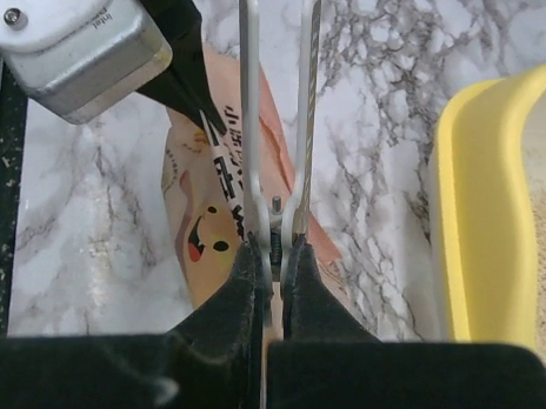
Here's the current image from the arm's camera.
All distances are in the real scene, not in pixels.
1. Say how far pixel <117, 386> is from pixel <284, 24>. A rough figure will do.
about 51 cm
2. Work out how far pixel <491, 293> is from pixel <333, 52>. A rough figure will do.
about 30 cm
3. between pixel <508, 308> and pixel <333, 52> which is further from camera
pixel <333, 52>
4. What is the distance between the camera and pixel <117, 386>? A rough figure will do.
about 3 cm
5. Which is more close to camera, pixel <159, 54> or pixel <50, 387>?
pixel <50, 387>
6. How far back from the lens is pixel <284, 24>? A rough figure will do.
about 50 cm
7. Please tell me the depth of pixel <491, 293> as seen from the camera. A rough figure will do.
about 31 cm
